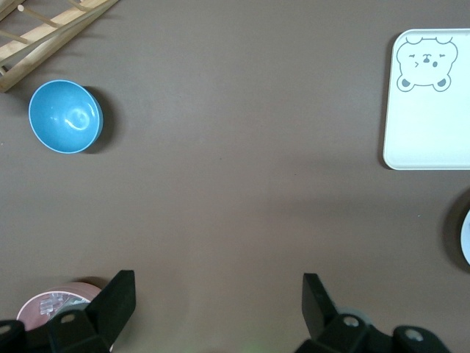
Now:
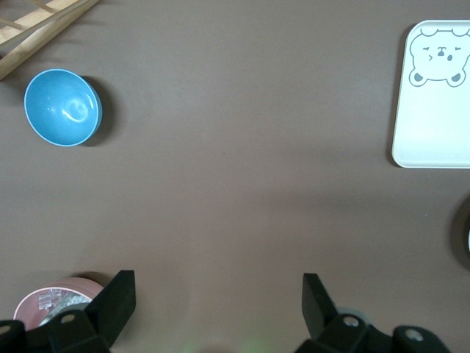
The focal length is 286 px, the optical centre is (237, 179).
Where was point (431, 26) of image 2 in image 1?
[416, 35]
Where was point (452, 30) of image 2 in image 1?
[435, 38]
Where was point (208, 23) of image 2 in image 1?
[204, 34]
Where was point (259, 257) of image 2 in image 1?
[257, 259]
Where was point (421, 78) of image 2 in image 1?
[408, 83]
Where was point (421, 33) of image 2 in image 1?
[406, 41]
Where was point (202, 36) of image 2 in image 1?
[198, 47]
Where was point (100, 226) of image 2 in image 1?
[101, 231]
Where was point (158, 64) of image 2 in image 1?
[157, 74]
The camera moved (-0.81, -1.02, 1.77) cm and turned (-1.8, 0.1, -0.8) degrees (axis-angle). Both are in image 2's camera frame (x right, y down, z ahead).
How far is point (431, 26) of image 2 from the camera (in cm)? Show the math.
Same point in image 1: (416, 35)
Lens distortion: small
Corrected for the turn = (416, 35) rotated by (1.8, -0.1, 0.8) degrees = (420, 26)
Parallax in x = 420 − 431 = -11 px
Pixels from centre = 420 − 237 = 183 px
Depth = (focal length × move right − pixels from centre × move ahead) ÷ parallax = (286 × (-0.81) − 183 × 1.77) ÷ (-11) = (-231.66 − 323.91) ÷ (-11) = -555.57 ÷ (-11) = 50.5 cm
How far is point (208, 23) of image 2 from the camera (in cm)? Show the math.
Same point in image 1: (204, 34)
Lens distortion: small
Corrected for the turn = (204, 34) rotated by (1.8, -0.1, 0.8) degrees = (205, 22)
Parallax in x = 205 − 208 = -3 px, too small to triangulate
Depth by eye ≈ 51.9 cm
